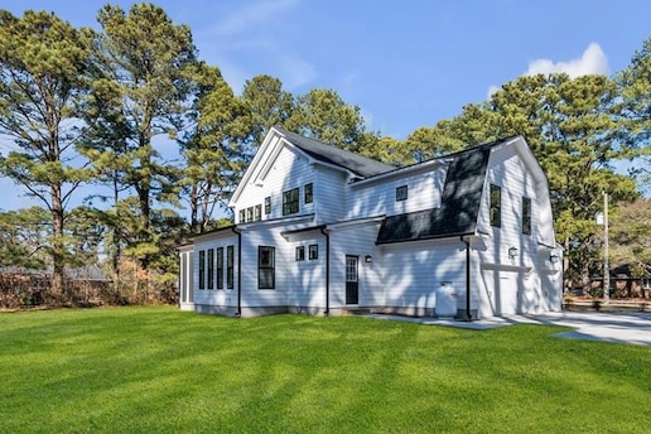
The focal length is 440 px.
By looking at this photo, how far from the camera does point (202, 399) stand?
218 inches

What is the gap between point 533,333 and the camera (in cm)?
1006

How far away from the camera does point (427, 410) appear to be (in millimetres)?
4968

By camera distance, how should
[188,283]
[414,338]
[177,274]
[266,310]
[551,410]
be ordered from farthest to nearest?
1. [177,274]
2. [188,283]
3. [266,310]
4. [414,338]
5. [551,410]

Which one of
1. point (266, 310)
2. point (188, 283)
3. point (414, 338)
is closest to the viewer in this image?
point (414, 338)

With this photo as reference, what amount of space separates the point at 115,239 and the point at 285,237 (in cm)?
1434

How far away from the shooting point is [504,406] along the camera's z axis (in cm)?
501

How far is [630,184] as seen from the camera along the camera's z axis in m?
26.6

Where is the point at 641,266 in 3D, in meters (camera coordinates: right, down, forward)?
(18.53, 2.92, 24.50)

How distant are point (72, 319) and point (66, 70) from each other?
13832 mm

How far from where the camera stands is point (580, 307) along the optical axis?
19858mm

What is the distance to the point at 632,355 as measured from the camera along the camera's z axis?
24.0 feet

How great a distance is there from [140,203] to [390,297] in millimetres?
18512

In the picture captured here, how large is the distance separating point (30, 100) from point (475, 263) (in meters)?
23.1

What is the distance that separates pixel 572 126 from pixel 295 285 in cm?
2242

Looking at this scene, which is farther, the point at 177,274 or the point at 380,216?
the point at 177,274

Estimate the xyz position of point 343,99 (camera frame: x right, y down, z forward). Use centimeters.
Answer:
(170, -1064, 3881)

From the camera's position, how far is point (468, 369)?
6725mm

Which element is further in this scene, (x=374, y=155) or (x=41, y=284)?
(x=374, y=155)

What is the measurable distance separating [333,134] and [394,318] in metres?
25.7

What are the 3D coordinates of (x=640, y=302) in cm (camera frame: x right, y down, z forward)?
(1825, 494, 2432)

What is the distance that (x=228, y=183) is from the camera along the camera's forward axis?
96.2ft

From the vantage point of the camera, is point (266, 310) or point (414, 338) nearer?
point (414, 338)
